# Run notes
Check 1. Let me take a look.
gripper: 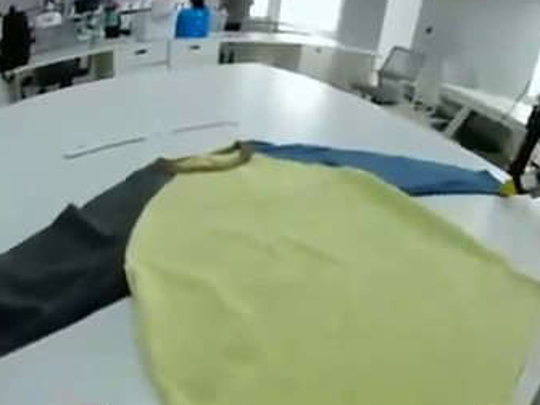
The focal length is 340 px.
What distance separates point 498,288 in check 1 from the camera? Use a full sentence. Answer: Along the camera's viewing axis, point 498,288 in check 1 is 281 mm out.
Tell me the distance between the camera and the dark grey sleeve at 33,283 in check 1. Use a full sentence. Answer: The dark grey sleeve at 33,283 in check 1 has a depth from the camera of 225 mm.
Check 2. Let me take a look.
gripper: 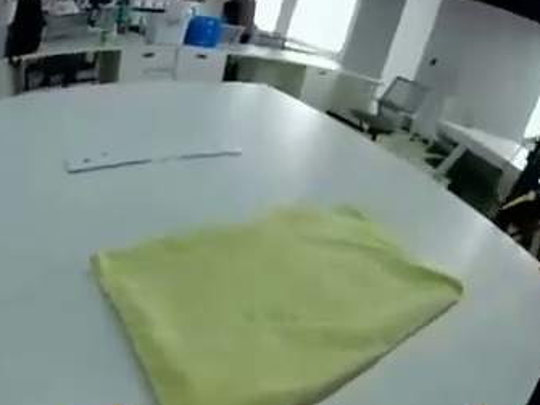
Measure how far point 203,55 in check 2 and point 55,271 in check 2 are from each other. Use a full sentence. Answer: The distance from point 203,55 in check 2 to point 55,271 in check 2 is 2382 mm.
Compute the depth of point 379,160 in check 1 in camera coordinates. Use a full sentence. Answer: The distance from the camera to point 379,160 in check 1 is 499 mm.
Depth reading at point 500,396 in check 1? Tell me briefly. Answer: The depth at point 500,396 in check 1 is 178 mm.
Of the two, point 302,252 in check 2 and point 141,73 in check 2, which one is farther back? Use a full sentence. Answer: For point 302,252 in check 2 versus point 141,73 in check 2, the deeper object is point 141,73 in check 2.
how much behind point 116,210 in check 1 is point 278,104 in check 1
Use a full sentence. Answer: Subtracting the depth of point 116,210 in check 1 from that of point 278,104 in check 1 gives 398 mm.
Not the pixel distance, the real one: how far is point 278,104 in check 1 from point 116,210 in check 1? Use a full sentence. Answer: The vector from point 278,104 in check 1 to point 116,210 in check 1 has a length of 485 mm.
